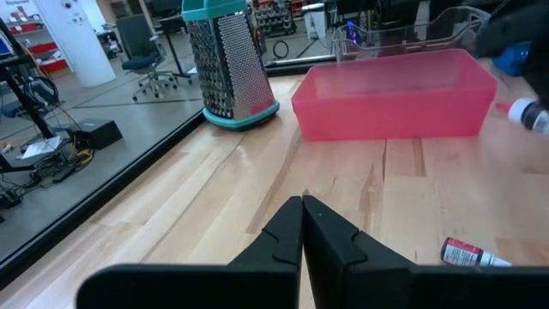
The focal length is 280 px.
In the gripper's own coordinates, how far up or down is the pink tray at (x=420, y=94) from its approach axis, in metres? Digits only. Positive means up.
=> 0.012
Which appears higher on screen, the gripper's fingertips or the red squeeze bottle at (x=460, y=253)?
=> the gripper's fingertips
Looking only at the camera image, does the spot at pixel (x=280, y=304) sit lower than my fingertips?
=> yes
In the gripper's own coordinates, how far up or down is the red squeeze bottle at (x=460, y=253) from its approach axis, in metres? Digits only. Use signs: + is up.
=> -0.081
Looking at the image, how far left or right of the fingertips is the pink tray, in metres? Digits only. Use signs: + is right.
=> 0.163
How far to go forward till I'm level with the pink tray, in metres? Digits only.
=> 0.243
